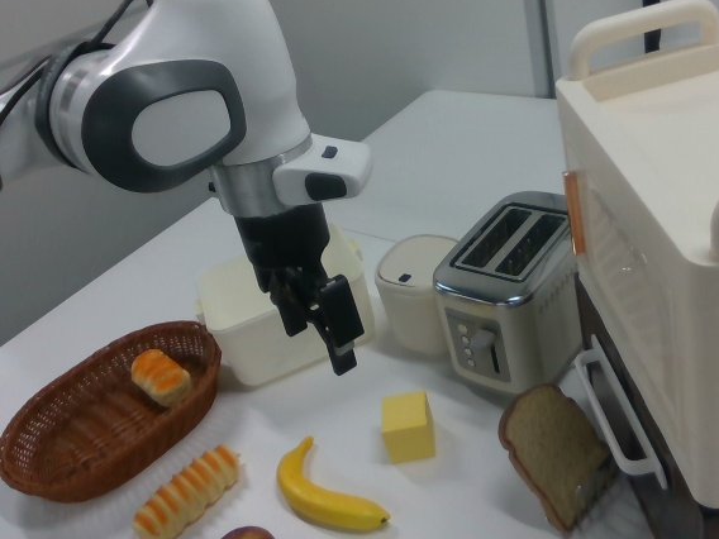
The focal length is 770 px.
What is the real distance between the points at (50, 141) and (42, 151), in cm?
1.9
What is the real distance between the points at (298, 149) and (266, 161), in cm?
2.9
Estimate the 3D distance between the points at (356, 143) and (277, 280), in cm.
14.6
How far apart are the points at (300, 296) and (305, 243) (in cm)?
5.4
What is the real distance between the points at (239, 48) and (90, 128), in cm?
11.9
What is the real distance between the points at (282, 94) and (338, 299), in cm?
17.4
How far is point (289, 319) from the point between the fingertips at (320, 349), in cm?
4.8
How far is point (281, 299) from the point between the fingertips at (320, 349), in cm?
6.2
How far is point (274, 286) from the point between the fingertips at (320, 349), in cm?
7.8
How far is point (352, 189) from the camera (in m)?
0.607
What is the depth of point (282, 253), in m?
0.641
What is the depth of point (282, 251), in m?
0.639
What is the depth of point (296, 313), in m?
0.760
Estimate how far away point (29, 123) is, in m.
0.583
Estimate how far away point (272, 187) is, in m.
0.606
